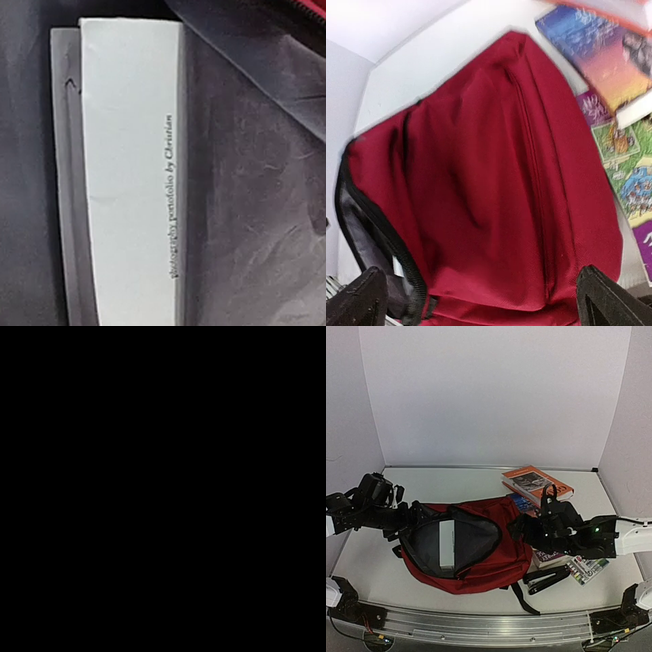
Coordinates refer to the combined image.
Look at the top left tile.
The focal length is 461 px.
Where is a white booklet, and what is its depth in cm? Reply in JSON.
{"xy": [127, 230], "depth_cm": 21.1}
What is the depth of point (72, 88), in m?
0.206
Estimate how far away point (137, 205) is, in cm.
21.4
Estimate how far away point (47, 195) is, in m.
0.222
